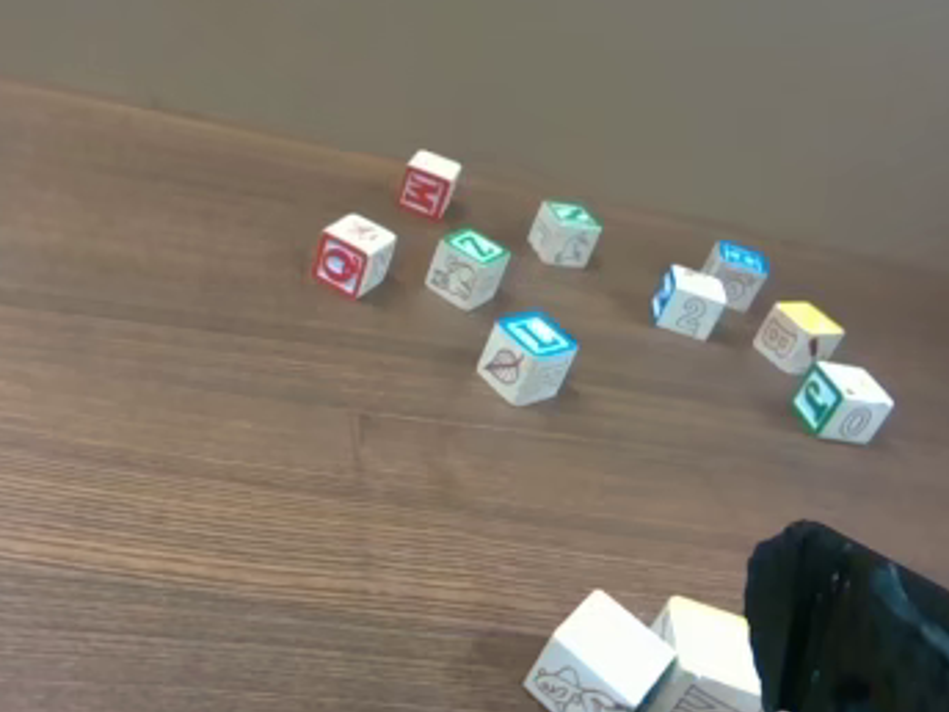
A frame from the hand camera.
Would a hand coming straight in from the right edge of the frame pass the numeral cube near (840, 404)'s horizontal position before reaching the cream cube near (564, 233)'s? yes
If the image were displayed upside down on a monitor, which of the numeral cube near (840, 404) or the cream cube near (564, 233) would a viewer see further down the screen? the cream cube
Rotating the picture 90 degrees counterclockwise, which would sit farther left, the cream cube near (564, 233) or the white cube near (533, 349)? the cream cube
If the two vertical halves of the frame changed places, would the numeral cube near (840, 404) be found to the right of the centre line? no
